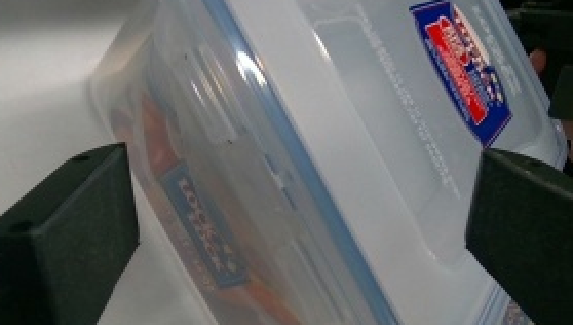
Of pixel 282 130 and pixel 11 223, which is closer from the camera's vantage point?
pixel 11 223

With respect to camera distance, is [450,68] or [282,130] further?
[450,68]

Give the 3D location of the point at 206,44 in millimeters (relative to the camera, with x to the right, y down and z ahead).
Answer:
(-16, -24, 92)

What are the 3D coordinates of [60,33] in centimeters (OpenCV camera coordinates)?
(-7.0, -4.0, 13.8)

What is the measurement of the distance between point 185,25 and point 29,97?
0.202 ft

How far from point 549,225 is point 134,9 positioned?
0.476 feet

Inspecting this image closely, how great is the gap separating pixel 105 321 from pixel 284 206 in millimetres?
62

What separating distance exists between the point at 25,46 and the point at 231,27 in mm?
76

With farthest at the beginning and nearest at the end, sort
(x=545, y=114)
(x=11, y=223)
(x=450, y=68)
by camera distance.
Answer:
(x=545, y=114) > (x=450, y=68) > (x=11, y=223)

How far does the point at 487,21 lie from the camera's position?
189mm

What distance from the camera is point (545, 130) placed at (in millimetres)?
196

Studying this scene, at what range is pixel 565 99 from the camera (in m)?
0.19

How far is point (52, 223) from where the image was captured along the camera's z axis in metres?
0.07

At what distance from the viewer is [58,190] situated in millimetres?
77

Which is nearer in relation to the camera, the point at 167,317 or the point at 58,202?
the point at 58,202

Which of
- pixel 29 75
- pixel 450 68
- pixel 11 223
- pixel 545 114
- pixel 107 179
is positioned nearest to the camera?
pixel 11 223

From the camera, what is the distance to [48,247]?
2.61 inches

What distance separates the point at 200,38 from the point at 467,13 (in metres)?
0.13

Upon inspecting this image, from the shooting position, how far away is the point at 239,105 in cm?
9.1

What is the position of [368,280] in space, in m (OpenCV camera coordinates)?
(0.017, 0.025, 0.094)

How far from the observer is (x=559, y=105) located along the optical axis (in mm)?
194

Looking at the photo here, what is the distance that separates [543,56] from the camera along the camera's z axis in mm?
262

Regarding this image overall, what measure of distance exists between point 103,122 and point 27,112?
0.84 inches
